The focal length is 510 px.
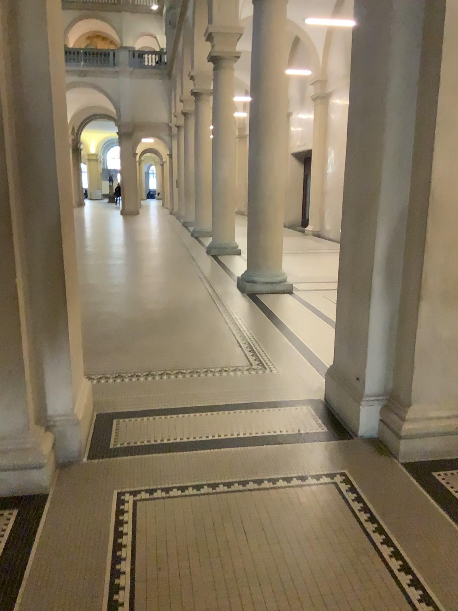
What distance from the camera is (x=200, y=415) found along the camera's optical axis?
344 cm

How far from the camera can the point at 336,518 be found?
2.37m

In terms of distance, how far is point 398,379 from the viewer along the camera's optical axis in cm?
299

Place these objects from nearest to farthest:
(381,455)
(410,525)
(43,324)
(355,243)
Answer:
(410,525) < (43,324) < (381,455) < (355,243)

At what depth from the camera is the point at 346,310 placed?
3389 mm

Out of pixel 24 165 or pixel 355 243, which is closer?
pixel 24 165

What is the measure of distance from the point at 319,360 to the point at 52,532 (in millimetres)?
2765

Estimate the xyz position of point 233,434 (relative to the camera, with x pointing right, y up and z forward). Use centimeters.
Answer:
(4, -85, 318)

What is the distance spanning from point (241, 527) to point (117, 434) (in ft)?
3.82

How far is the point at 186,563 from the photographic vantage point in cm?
209

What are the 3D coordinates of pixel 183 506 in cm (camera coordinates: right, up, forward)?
(-22, -101, 246)

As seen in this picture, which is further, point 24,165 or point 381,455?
point 381,455

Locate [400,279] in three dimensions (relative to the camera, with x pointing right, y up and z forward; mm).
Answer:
(989, 112, 2904)

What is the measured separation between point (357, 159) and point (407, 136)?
40 centimetres

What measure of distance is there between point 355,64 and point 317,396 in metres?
2.27

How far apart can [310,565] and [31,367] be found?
5.34ft

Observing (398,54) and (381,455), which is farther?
(381,455)

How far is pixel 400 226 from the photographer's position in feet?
9.34

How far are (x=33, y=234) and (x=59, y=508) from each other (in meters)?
1.34

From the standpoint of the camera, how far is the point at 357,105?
3.10 m

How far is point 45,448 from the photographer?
104 inches

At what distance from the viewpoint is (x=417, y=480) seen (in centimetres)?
270

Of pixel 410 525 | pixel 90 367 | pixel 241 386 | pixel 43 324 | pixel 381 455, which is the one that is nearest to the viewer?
pixel 410 525
